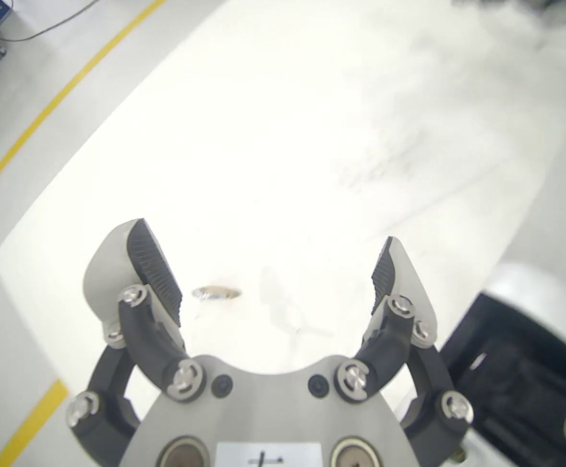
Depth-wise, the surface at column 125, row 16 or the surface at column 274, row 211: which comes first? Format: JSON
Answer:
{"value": "surface at column 274, row 211"}
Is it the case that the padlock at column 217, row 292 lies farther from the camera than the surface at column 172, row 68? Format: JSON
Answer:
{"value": false}
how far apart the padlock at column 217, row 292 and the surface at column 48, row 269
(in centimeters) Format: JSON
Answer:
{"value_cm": 28.7}
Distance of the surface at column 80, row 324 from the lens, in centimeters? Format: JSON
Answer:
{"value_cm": 30.9}
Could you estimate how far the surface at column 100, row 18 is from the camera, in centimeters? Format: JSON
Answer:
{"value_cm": 152.1}
